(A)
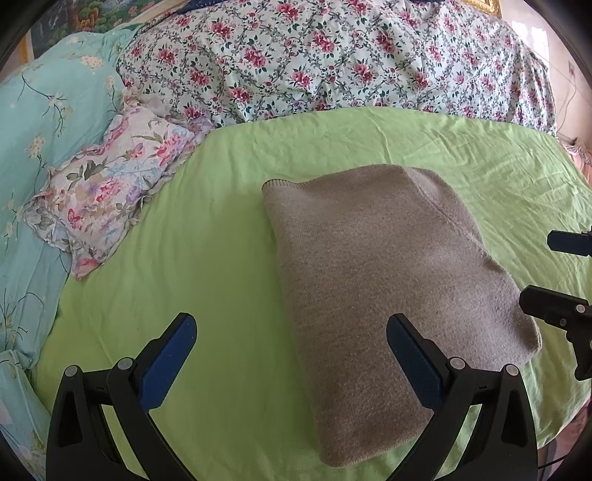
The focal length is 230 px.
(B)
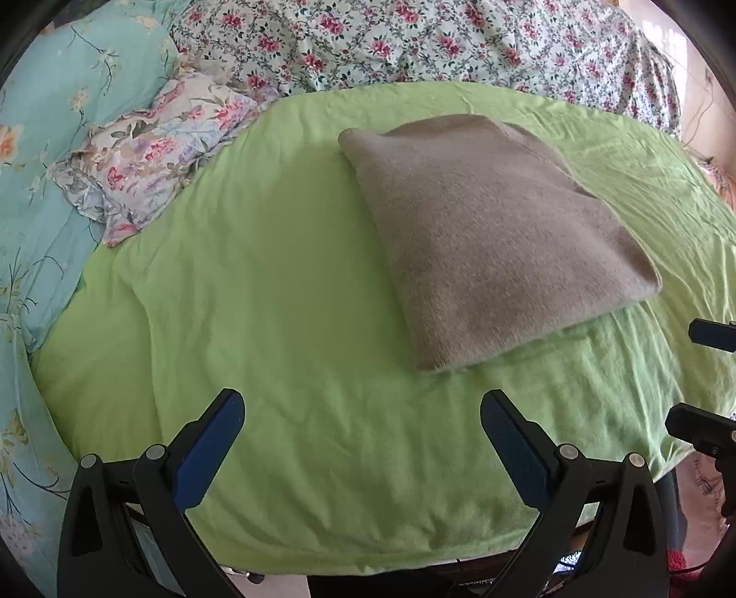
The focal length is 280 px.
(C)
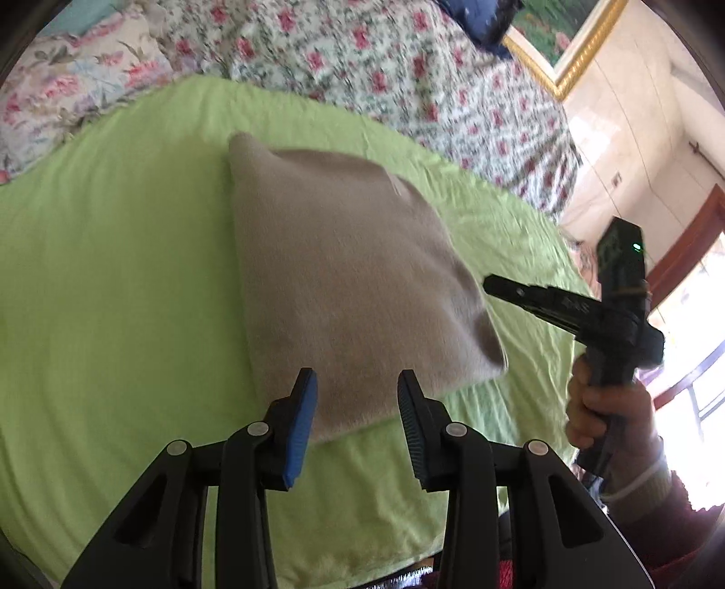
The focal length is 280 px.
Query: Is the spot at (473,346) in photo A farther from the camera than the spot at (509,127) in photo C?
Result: No
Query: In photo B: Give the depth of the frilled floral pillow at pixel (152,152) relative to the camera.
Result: About 316 millimetres
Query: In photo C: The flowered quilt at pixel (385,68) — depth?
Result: About 431 millimetres
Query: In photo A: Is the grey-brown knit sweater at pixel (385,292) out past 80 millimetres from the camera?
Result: Yes
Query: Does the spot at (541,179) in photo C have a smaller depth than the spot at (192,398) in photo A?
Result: No
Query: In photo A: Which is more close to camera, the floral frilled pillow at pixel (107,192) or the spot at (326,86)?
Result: The floral frilled pillow at pixel (107,192)
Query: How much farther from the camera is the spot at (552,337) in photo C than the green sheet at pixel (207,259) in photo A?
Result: 82 millimetres
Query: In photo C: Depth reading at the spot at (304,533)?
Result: About 124 millimetres
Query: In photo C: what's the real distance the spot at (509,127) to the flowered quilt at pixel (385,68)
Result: About 420 millimetres
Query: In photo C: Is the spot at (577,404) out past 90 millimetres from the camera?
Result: Yes
